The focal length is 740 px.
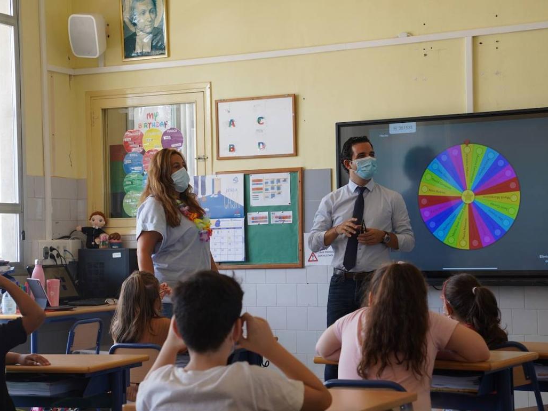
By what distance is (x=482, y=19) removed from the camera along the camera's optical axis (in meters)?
5.02

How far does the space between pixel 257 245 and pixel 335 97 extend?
125 centimetres

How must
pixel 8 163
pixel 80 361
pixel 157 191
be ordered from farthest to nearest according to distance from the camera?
pixel 8 163
pixel 157 191
pixel 80 361

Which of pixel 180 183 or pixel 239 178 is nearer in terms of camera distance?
pixel 180 183

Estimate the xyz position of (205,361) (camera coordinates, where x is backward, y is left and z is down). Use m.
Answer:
(-1.79, 0.17, 0.38)

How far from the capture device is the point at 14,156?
5752mm

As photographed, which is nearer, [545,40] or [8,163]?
[545,40]

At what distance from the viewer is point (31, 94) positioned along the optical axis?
5.88 metres

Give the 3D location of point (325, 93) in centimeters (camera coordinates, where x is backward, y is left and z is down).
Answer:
(-545, -38, -83)

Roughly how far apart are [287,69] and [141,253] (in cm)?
235

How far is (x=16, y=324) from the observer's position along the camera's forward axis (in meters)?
2.85

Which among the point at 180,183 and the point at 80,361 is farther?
the point at 180,183

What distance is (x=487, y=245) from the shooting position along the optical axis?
16.0 ft

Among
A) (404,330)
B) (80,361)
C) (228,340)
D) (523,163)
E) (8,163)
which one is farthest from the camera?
(8,163)

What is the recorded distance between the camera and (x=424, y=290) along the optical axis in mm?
2563

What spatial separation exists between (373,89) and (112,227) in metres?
2.43

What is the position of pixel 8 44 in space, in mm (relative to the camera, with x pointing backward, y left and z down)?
(-5777, 2055, -1252)

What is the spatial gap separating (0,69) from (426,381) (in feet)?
14.6

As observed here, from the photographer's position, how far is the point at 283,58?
5.58m

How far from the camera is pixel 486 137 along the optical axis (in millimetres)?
4915

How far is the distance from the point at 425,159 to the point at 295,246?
115 cm

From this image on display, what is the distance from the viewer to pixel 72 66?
627 centimetres

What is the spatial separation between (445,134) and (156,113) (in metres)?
2.36
